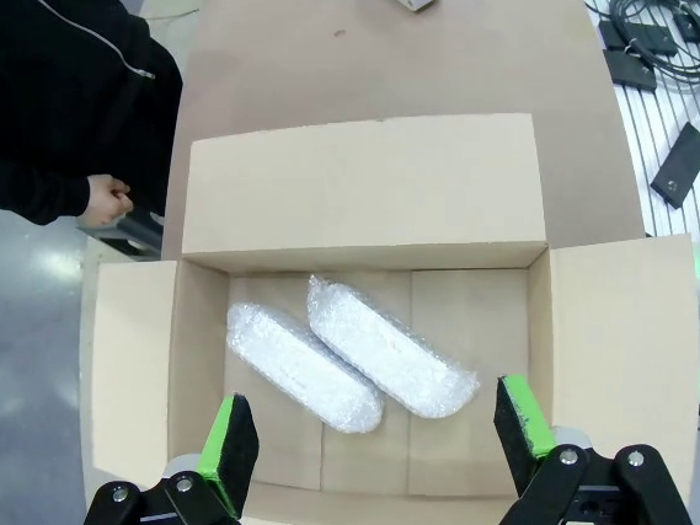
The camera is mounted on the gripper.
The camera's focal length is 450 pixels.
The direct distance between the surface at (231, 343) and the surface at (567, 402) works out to 31.2 cm.
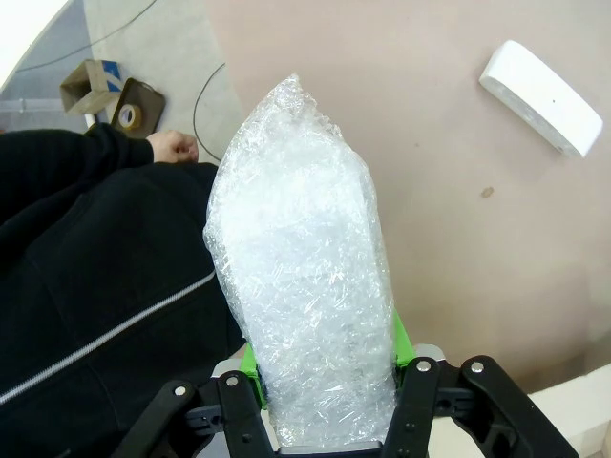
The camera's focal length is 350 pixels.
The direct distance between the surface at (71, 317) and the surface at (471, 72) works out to 47.3 cm.
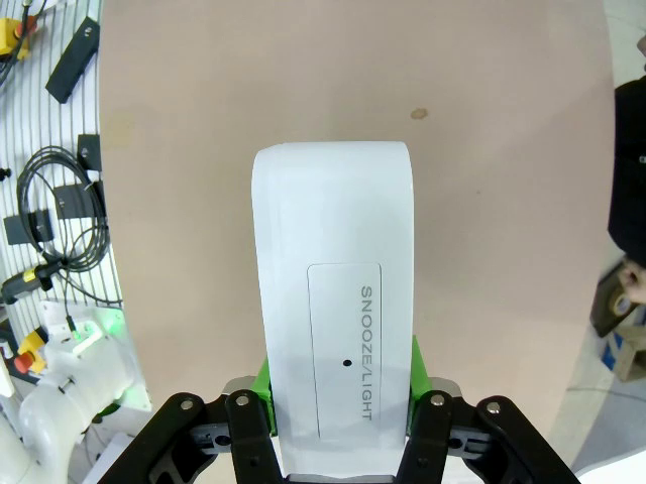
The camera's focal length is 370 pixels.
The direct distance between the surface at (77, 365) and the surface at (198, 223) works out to 39.0 cm.
